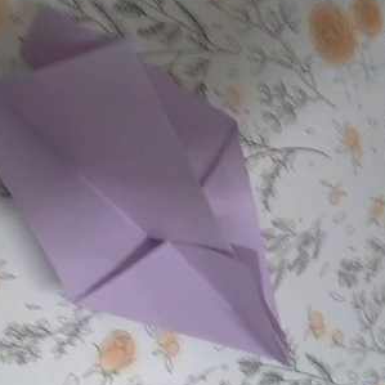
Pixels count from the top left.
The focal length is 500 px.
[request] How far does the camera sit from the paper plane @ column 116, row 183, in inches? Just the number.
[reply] 8.7
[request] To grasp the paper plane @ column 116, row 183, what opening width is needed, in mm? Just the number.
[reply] 108
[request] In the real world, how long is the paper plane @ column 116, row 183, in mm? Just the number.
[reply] 184
